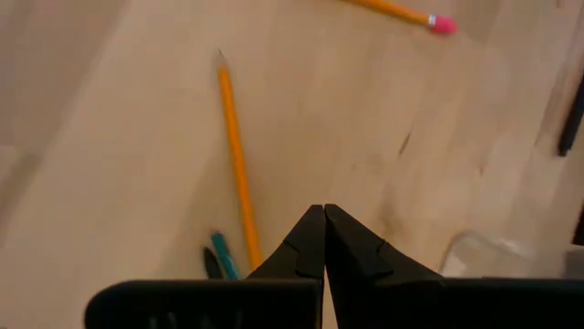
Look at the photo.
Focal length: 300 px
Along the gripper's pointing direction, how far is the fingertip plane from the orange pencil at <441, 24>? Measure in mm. 196
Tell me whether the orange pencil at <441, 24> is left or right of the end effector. right
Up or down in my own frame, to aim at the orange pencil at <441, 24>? up
